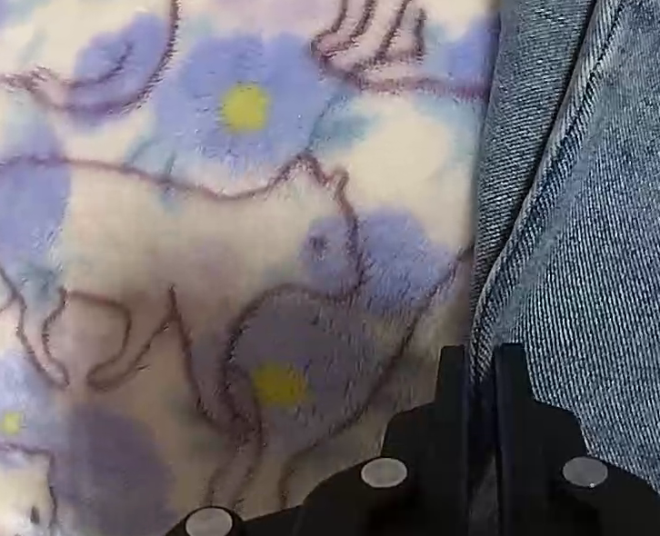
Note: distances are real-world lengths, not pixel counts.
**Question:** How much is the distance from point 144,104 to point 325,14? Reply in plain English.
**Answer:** It's about 0.061 m.

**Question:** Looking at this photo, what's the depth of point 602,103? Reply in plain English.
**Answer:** Around 0.129 m.

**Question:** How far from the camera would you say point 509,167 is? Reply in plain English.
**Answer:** It's about 0.133 m away.

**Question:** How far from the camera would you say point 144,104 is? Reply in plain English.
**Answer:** It's 0.159 m away.

